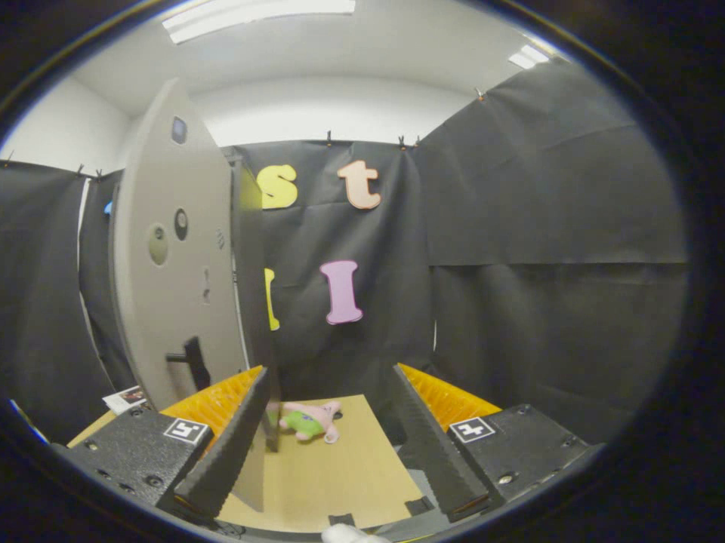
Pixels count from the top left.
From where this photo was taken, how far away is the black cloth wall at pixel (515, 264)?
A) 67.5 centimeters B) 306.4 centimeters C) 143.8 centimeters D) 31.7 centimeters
A
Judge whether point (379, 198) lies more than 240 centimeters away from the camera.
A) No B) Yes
A
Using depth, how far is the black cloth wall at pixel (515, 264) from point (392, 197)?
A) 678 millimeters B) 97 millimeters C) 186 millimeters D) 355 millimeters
A
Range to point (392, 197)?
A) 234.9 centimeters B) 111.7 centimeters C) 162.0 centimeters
B
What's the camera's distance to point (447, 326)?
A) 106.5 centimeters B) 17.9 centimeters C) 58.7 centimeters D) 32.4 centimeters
A
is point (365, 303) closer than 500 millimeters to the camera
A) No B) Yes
A
